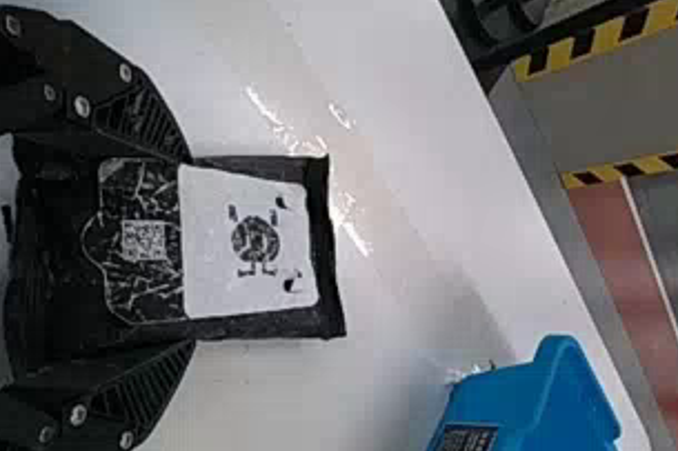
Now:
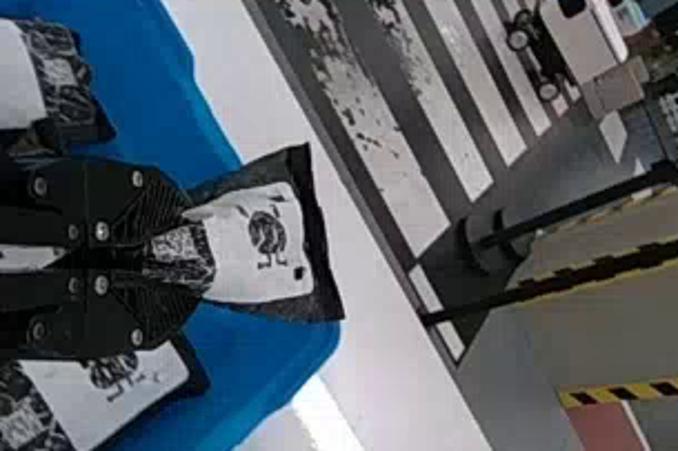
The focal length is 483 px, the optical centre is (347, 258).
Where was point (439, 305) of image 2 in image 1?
hidden
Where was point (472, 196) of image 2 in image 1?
out of view
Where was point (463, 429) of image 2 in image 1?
[464, 86]
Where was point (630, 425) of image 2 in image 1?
[628, 210]
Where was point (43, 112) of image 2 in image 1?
out of view
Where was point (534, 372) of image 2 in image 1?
[538, 153]
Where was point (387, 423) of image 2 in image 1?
[350, 39]
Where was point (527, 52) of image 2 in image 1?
out of view
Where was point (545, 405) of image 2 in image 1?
[547, 187]
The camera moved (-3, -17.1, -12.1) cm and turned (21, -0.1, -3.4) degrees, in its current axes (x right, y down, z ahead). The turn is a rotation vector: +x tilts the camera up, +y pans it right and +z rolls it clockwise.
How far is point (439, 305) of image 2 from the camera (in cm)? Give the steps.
Same point in image 1: hidden, so can't triangulate
Depth ≈ 200.8 cm
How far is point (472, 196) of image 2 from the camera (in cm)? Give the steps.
Same point in image 1: out of view, so can't triangulate
Depth ≈ 255.4 cm
